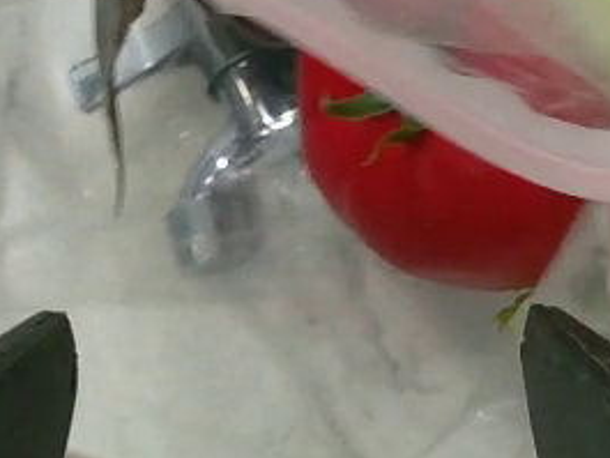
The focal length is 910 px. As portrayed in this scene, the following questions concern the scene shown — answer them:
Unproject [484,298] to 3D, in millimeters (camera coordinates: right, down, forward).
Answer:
(48, 18, 241)

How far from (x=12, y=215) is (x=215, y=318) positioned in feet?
0.302

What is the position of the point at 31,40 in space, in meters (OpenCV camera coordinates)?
(-0.100, -0.069, 0.332)

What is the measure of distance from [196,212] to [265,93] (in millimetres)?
43

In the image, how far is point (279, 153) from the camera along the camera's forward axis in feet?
0.907

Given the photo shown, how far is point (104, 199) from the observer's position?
0.302 m

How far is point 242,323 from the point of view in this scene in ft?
0.887

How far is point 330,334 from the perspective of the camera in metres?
0.258

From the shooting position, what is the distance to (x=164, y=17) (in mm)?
300

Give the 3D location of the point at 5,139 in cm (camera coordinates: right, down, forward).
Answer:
(-10.7, -3.2, 32.7)

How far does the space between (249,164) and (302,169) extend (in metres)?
0.018

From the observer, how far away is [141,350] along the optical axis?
0.930ft

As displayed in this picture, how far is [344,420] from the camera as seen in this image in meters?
0.251

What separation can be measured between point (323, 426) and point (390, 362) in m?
0.026

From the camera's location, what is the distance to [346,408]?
251 millimetres

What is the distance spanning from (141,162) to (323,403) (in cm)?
10.2

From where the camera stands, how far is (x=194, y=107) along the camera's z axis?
11.59 inches
